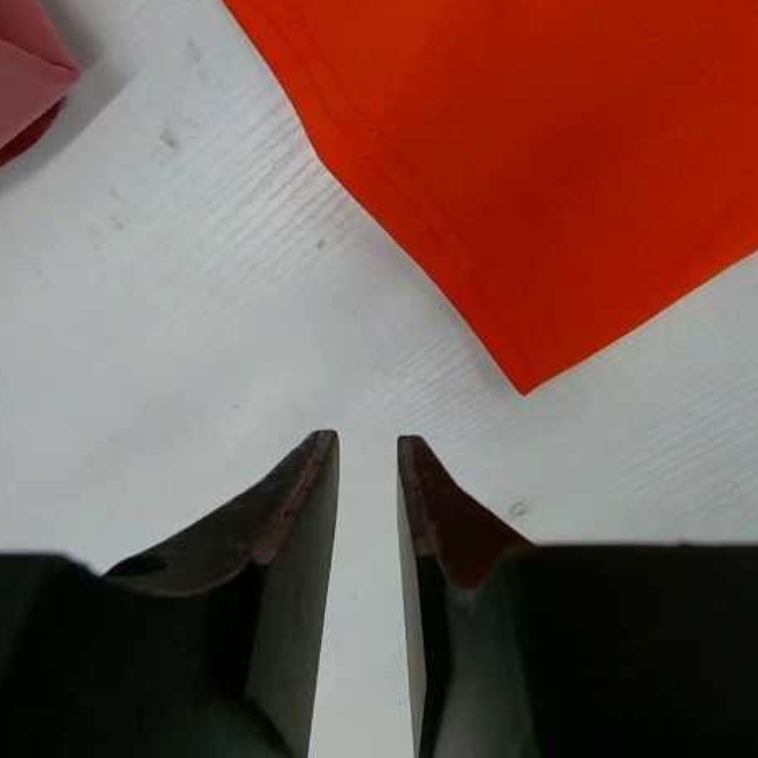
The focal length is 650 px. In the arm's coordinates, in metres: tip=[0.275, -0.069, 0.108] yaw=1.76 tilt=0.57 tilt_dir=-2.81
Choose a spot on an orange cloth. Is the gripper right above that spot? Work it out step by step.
Orange cloth: pixel (574, 139)
Spot straight below the gripper: (399, 337)
Error right in the image: about 0.056 m
Error up in the image: about 0.069 m
Image right, in the arm's axes = (cos(yaw), sin(yaw)) = (cos(1.76), sin(1.76)) = (-0.188, 0.982)
Image up, in the arm's axes = (-sin(yaw), cos(yaw)) = (-0.982, -0.188)
Move = error right * image right + error up * image up = 0.056 * (-0.188, 0.982) + 0.069 * (-0.982, -0.188) = (-0.078, 0.042) m
Target = tip + move = (0.275, -0.069) + (-0.078, 0.042) = (0.197, -0.027) m
Length of the move = sqrt((-0.078)^2 + 0.042^2) = 0.089 m
Lined up (within 0.02 m)? 0.089 >= 0.02, so no
